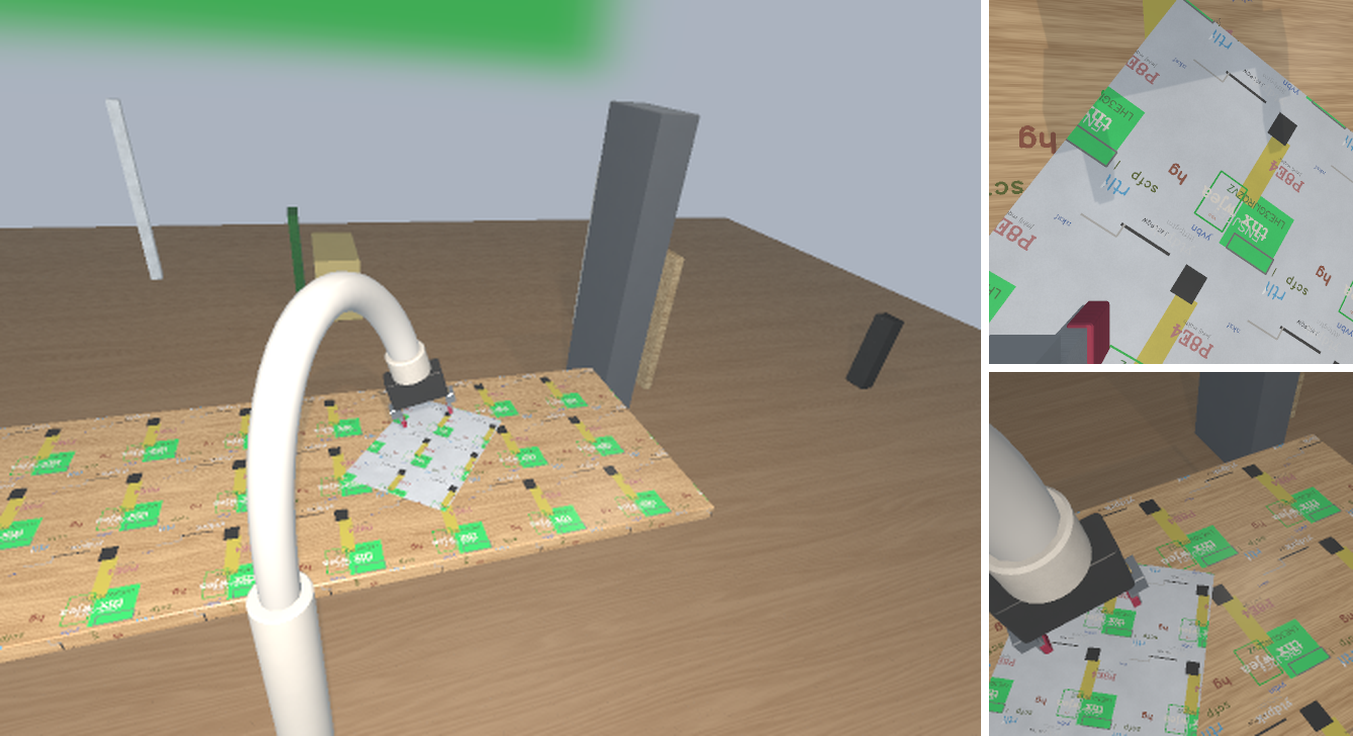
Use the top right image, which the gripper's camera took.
Prompt: Check whether the end effector's approach axis comes within 1 cm of the sheet of paper located at x=1192, y=221. Answer yes or no.
Response: No

Prompt: fingertips to the sheet of paper located at x=1192, y=221, forward component along the tool axis only? Round it.
Response: ~6 cm

